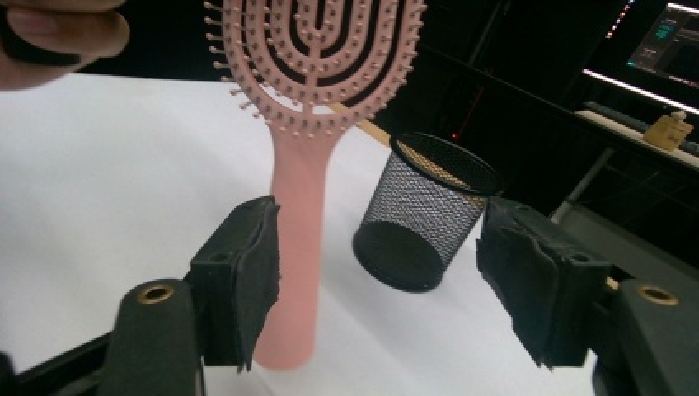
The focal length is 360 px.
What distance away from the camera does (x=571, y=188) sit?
1.522 m

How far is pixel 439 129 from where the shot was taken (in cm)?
205.9

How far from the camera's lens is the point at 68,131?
306 millimetres

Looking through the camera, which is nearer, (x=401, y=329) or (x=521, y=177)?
(x=401, y=329)

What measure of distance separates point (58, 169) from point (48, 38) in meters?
0.180

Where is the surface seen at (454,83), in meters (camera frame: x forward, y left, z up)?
(1.638, -0.482, 0.524)

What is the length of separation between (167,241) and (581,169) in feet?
5.456

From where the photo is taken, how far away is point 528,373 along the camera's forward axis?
0.250 metres

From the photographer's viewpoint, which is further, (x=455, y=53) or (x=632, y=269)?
(x=455, y=53)

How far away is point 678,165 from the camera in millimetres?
871

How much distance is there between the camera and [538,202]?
1.630 meters

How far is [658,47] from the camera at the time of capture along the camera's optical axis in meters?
1.250

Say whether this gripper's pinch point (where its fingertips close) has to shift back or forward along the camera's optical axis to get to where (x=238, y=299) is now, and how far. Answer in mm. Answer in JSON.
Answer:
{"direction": "back", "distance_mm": 45}

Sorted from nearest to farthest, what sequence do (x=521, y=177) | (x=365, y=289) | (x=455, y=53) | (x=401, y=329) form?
(x=401, y=329)
(x=365, y=289)
(x=521, y=177)
(x=455, y=53)

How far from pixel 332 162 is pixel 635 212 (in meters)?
1.543

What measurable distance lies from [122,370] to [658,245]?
1.843 metres

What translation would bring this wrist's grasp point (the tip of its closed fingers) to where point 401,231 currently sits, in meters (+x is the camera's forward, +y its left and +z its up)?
(0.148, -0.029, -0.018)

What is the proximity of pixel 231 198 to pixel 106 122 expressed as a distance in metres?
0.152

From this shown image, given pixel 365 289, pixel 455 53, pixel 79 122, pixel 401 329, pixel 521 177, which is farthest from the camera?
pixel 455 53

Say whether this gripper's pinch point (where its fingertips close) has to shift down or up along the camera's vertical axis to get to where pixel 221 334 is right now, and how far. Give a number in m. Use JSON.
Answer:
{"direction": "down", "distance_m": 0.020}

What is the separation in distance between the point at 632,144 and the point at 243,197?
40.83 inches

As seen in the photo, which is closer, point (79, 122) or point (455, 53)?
point (79, 122)

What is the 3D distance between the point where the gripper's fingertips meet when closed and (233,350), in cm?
5.8

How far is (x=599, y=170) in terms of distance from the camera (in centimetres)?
143.7

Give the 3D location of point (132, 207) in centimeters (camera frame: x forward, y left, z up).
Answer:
(25.8, 15.6, -0.7)

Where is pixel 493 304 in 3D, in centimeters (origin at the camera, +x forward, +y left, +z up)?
(30.2, -12.2, -9.0)

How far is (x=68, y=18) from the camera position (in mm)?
128
